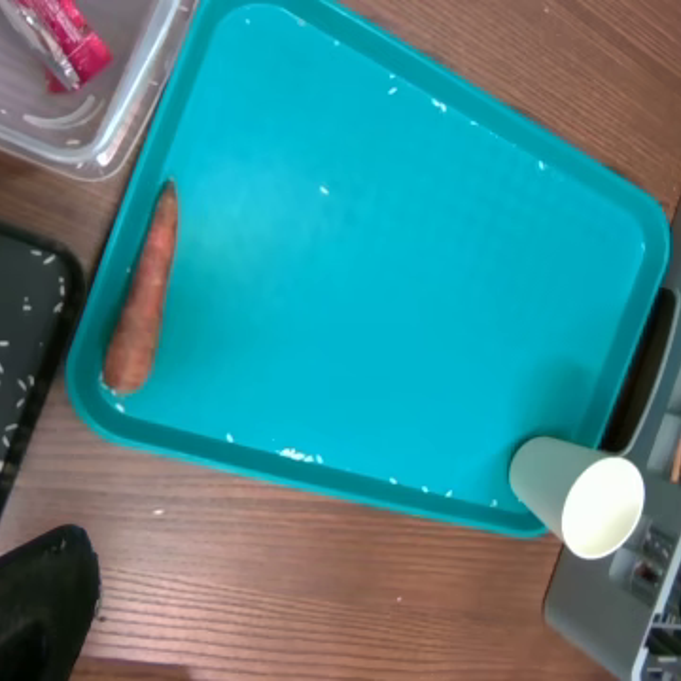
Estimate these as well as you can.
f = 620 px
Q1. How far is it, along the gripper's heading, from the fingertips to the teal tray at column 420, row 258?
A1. 14.1 inches

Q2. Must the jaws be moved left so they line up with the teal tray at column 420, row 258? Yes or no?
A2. no

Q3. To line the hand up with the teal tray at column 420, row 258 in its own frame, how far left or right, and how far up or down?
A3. right: 0.8 inches, down: 2.7 inches

